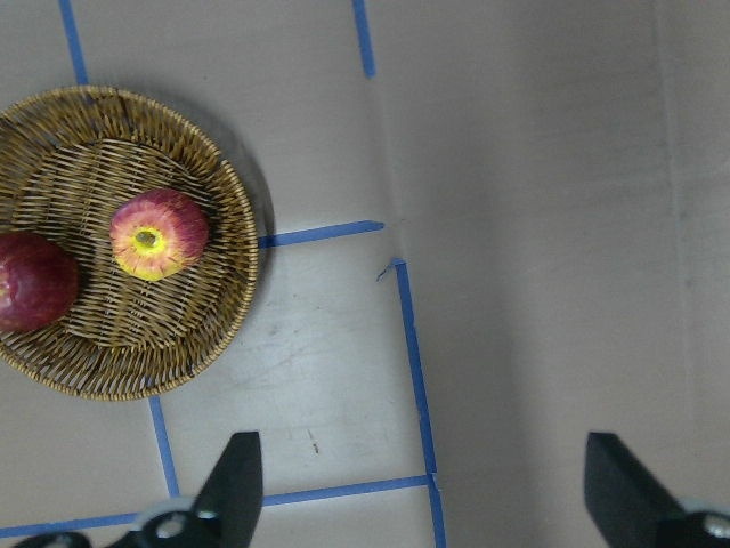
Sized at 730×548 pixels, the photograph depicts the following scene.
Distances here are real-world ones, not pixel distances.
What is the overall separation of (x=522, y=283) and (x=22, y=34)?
464 mm

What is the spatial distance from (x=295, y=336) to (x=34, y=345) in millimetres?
218

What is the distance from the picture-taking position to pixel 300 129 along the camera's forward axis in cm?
43.9

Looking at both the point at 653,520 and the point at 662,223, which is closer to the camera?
the point at 653,520

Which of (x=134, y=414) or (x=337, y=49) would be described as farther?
(x=134, y=414)

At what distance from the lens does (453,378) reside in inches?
18.37

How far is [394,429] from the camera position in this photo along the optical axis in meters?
0.473

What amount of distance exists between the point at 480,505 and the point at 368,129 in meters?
0.348

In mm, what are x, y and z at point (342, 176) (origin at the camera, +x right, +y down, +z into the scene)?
(-21, -84, 444)

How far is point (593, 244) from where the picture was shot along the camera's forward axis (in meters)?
0.451

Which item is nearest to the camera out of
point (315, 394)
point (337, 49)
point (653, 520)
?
point (653, 520)

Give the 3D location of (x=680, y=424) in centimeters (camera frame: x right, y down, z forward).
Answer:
(27.9, 13.2, 47.1)

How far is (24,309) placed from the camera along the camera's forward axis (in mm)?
389

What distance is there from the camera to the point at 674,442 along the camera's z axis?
0.474 meters

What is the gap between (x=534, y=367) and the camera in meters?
0.465

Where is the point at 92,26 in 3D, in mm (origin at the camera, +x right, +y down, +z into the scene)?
(-224, -203, 429)

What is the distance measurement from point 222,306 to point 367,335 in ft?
0.411

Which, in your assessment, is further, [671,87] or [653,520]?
[671,87]

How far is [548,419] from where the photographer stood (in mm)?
471

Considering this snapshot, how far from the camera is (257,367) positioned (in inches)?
18.34

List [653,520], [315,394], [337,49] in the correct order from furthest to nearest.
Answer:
[315,394] > [337,49] > [653,520]

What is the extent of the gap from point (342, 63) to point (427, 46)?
0.070 m

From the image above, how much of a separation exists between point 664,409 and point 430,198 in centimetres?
28.1
